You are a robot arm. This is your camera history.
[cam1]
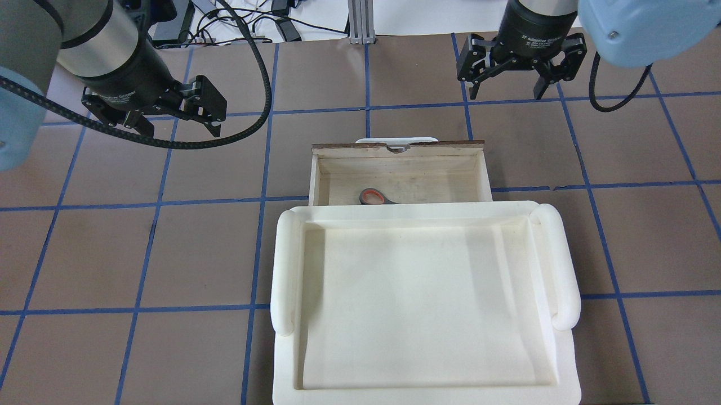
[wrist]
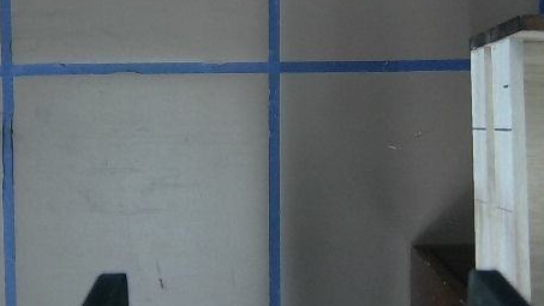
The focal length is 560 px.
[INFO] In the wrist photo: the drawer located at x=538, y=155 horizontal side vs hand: right
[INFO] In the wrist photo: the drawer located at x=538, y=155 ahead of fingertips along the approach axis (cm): 22.0
